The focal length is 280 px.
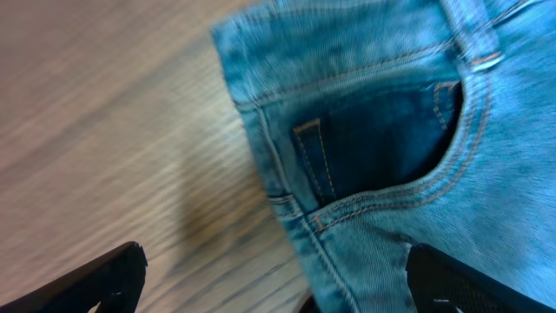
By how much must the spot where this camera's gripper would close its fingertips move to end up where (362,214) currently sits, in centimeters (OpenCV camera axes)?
(4.2, -0.6, 4.2)

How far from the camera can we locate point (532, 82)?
0.394 ft

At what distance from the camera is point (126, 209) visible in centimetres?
15.8

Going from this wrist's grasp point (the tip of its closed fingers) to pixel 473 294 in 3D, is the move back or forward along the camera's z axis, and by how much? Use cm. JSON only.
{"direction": "back", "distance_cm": 3.0}

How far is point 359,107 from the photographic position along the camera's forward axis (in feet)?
0.444

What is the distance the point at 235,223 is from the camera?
0.155 metres

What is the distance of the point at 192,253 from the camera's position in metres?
0.159

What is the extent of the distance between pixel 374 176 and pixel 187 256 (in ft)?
0.364

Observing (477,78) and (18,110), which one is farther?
(18,110)

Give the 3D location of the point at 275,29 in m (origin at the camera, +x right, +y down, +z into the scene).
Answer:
(0.000, -0.058, 0.130)

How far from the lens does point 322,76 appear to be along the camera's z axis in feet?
0.437

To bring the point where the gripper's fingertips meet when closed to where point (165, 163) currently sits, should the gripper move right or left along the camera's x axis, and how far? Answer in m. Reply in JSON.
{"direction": "left", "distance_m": 0.060}

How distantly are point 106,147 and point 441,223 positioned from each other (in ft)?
0.584

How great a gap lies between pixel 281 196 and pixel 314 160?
0.025m

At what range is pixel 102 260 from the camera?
76 millimetres

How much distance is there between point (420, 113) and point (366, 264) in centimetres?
7.6

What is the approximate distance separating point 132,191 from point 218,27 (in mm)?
100

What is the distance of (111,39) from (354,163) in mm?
142

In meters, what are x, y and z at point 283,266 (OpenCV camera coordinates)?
(0.005, 0.062, 0.156)

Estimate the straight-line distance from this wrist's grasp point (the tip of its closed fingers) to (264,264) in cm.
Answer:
6.8

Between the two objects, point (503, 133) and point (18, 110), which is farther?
point (18, 110)

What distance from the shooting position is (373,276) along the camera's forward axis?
0.133 metres

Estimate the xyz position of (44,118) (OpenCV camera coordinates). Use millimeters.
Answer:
(-128, -20, 155)

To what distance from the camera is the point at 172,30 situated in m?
0.146
